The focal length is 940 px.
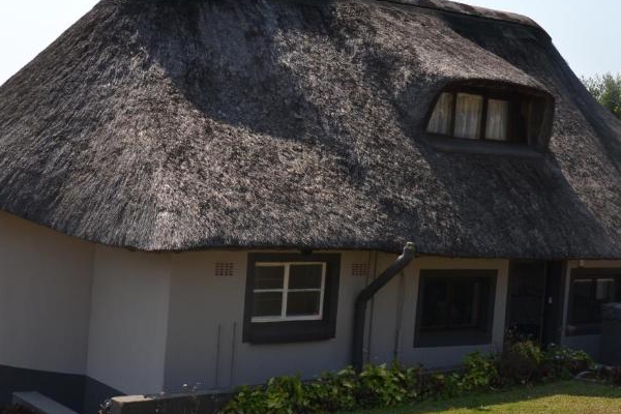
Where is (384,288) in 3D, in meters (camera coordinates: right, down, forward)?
(1.10, 1.21, 13.96)

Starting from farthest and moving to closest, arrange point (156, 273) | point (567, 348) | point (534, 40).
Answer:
point (534, 40) → point (567, 348) → point (156, 273)

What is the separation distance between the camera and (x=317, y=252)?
43.4ft

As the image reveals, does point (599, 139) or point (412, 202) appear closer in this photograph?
point (412, 202)

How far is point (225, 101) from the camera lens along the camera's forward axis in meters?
13.6

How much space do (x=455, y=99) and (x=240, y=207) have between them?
5271 mm

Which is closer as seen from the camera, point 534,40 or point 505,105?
point 505,105

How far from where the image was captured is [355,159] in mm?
13720

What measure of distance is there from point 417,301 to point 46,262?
218 inches

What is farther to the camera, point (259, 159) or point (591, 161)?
point (591, 161)

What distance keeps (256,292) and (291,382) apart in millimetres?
1442

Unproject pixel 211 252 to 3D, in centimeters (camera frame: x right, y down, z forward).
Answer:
(-128, 58, 1235)

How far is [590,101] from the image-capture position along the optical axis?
19.6 meters

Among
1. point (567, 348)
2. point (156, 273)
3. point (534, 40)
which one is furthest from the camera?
point (534, 40)

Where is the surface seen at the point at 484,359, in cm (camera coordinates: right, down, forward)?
(258, 225, 1382)

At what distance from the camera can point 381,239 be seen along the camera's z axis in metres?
12.8

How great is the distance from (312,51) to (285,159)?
2913 mm

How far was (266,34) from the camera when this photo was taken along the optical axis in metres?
15.2

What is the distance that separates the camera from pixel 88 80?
13.8 m

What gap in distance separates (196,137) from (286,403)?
370 centimetres

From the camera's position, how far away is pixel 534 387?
43.7 ft

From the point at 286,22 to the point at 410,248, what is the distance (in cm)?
505

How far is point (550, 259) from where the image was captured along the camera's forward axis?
14.4 m
